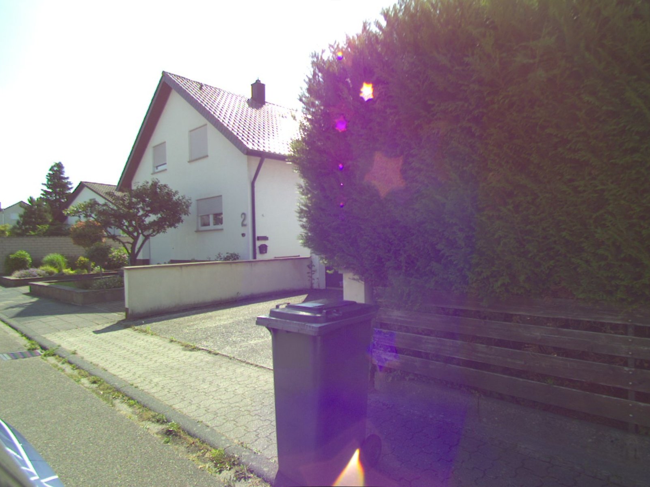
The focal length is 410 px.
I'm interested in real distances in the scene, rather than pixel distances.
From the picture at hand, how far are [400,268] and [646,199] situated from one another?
177 centimetres

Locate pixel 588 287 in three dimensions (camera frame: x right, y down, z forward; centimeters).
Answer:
(174, 28, 262)

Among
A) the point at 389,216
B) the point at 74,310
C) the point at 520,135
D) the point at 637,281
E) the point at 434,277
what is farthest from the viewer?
the point at 74,310

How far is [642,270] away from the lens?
2425 millimetres

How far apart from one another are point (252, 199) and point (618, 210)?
12183 mm

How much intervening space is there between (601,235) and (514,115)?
3.17 ft

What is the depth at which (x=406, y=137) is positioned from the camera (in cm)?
342

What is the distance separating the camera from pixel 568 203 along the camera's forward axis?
2673mm

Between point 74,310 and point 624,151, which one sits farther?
point 74,310

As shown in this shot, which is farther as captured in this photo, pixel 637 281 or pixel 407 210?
pixel 407 210

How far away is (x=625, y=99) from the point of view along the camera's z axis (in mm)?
2354

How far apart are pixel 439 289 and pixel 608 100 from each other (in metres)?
1.73

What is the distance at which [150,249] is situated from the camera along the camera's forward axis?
20.3m

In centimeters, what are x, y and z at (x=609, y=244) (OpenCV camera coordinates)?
(185, 0, 256)

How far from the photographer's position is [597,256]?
2603 millimetres

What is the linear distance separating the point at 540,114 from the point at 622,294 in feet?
4.06

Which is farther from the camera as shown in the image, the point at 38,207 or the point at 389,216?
the point at 38,207

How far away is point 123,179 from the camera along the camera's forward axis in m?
20.3

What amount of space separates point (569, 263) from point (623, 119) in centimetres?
92

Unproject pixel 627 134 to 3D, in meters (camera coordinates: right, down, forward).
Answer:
(1.84, -0.65, 2.41)

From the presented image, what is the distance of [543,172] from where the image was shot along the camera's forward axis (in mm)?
2770

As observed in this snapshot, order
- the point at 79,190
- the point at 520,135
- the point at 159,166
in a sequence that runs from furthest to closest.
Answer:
1. the point at 79,190
2. the point at 159,166
3. the point at 520,135

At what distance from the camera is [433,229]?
331 centimetres
